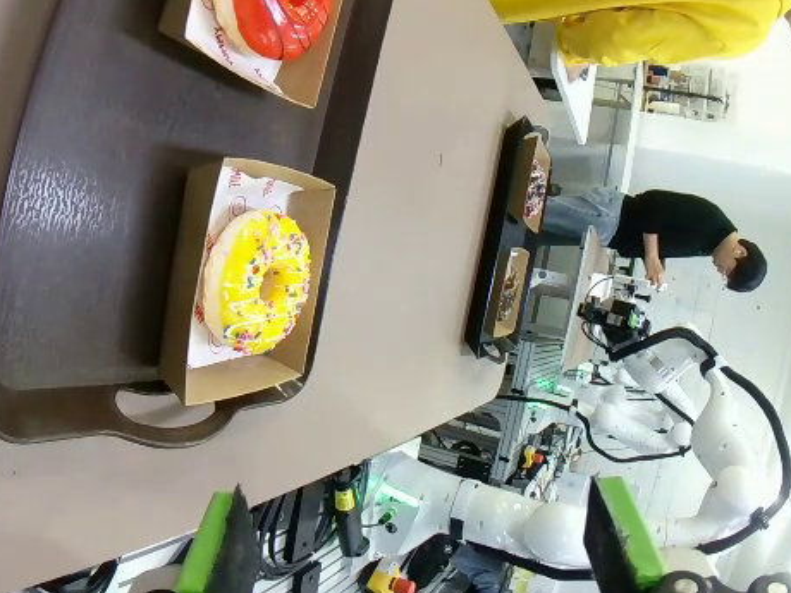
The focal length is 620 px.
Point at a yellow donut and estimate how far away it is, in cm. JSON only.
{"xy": [258, 262], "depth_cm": 37.7}
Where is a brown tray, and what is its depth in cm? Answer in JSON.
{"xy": [128, 107], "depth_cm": 29.2}
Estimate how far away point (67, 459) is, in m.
0.298
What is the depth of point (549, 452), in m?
2.953
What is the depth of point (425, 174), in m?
0.681
